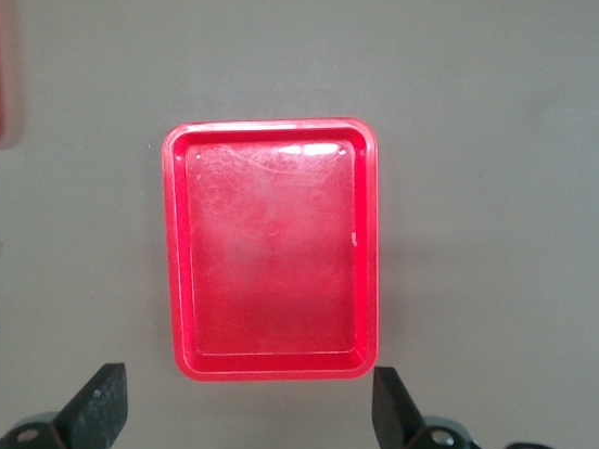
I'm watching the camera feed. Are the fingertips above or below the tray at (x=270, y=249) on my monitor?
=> below
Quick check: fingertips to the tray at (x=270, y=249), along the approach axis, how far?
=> ~40 centimetres
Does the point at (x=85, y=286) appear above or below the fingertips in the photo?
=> above
